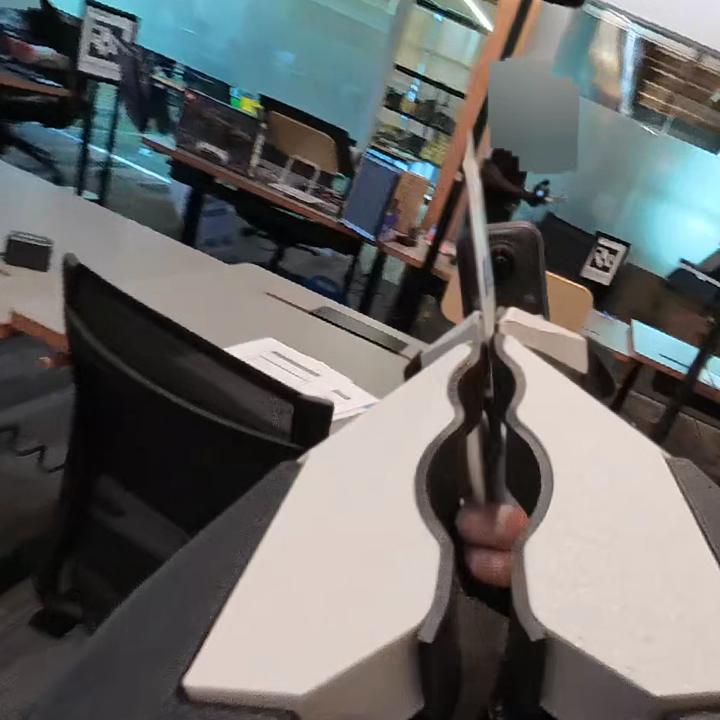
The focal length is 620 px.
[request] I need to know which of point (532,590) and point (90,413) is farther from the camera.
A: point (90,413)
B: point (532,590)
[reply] A
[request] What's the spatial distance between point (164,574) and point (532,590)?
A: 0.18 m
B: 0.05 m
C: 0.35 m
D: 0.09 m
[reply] B
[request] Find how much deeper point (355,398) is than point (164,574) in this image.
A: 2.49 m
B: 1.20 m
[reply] B
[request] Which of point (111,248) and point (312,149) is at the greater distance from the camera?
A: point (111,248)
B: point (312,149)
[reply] B
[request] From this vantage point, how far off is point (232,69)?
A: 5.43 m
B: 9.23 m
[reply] A
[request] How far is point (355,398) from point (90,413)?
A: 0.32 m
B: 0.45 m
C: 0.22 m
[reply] B
